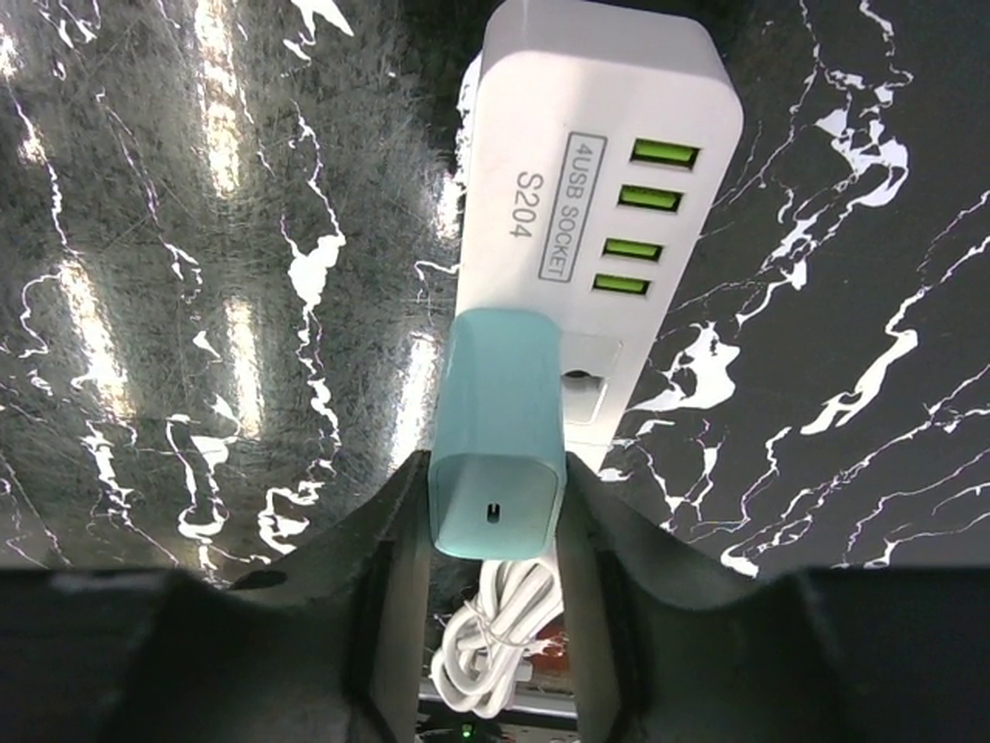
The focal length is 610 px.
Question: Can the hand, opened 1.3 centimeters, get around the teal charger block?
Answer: No.

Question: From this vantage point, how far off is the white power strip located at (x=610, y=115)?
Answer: ~10.8 centimeters.

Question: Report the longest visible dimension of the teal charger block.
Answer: ~5.7 centimeters.

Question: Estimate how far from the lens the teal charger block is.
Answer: ~12.0 centimeters.

